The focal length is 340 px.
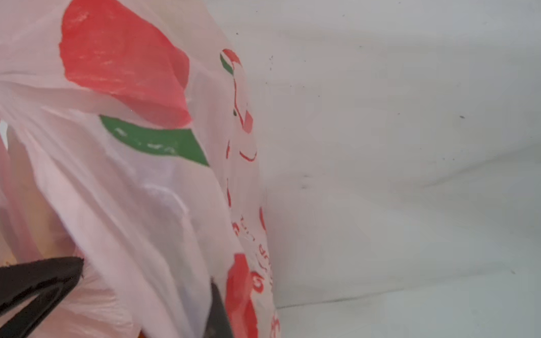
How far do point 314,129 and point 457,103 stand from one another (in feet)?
0.292

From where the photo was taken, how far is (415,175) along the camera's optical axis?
24.7 centimetres

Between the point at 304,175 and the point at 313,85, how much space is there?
0.216ft

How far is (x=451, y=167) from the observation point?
0.244m

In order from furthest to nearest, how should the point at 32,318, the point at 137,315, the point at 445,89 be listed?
the point at 445,89
the point at 32,318
the point at 137,315

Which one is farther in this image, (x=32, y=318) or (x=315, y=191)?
(x=315, y=191)

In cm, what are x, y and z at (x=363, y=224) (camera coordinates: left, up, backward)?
(-5.6, -3.1, -24.7)

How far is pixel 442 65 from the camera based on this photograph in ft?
0.840

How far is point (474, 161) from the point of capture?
242mm

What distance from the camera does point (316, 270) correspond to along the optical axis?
0.248 metres

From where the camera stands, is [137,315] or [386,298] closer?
[137,315]

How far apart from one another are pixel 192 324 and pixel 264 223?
175 mm

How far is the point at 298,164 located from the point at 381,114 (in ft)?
0.214

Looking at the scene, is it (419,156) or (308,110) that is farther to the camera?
(308,110)

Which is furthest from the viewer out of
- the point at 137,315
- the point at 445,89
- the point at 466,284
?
the point at 445,89

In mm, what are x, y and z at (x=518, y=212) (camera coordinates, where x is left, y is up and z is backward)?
(-135, -19, -234)

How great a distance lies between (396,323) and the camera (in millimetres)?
235

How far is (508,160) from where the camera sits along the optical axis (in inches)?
9.41

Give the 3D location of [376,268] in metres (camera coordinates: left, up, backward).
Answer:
(-0.061, -0.054, -0.242)

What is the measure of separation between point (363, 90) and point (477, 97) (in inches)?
2.60

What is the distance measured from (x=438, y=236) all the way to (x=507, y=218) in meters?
0.036

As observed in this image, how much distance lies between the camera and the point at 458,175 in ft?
0.795

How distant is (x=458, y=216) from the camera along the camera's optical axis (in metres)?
0.238
